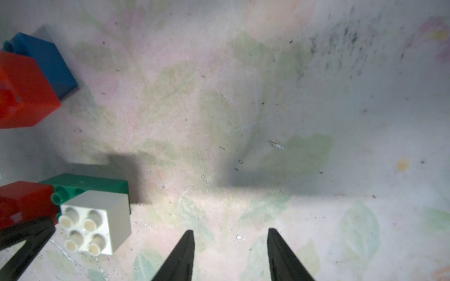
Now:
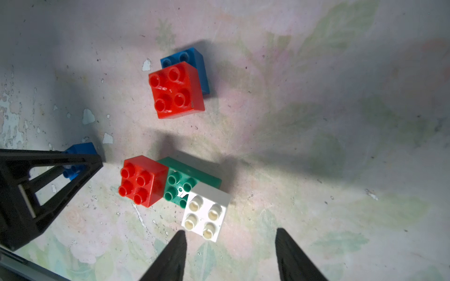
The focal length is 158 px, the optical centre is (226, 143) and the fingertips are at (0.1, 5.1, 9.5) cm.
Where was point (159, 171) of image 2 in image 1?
[31, 193]
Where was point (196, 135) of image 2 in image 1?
[83, 138]
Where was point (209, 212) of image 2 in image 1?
[84, 222]
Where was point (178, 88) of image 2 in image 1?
out of view
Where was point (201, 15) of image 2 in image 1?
out of view
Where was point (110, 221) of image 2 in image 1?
[35, 267]
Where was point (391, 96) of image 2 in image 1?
[258, 27]
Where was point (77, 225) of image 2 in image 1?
out of view
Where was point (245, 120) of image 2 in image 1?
[125, 104]
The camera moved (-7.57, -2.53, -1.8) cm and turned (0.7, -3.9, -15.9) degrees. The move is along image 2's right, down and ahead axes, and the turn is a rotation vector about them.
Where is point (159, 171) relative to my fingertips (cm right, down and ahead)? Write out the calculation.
Match in image 1: (31, 193)
Lens distortion: small
Corrected for the turn = (31, 193) rotated by (-0.7, 3.9, 15.9) degrees = (50, 141)
Parallax in x = 50 - 159 = -109 px
Pixels from centre = 50 - 226 = -176 px
Depth = (focal length * move right - pixels from centre * move ahead) / parallax = (158 * (-7.57) - (-176) * (-1.8)) / (-109) = (-1196.06 - 316.8) / (-109) = -1512.86 / (-109) = 13.9 cm
Right of the camera ~ -5.8 cm
Down from the camera ~ 2.3 cm
From the fingertips = (right, down, depth) - fingertips = (-5.8, 2.3, 13.9) - (0.1, 5.1, 9.5) = (-5.9, -2.8, 4.4) cm
If I closed now, would that point be between the fingertips? no
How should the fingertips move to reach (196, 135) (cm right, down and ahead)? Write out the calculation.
Match in image 1: (83, 138)
Lens distortion: small
Corrected for the turn = (83, 138) rotated by (-0.7, 3.9, 15.9) degrees = (108, 105)
Parallax in x = 108 - 196 = -88 px
Pixels from centre = 108 - 226 = -118 px
Depth = (focal length * move right - pixels from centre * move ahead) / parallax = (158 * (-7.57) - (-118) * (-1.8)) / (-88) = (-1196.06 - 212.4) / (-88) = -1408.46 / (-88) = 16.0 cm
Right of the camera = (x - centre x) * depth / focal length = (196 - 226) * 16.0 / 158 = -3.0 cm
Down from the camera = (y - centre y) * depth / focal length = (135 - 143) * 16.0 / 158 = -0.8 cm
From the fingertips = (right, down, depth) - fingertips = (-3.0, -0.8, 16.0) - (0.1, 5.1, 9.5) = (-3.1, -5.9, 6.5) cm
If I closed now, would that point be between the fingertips? no
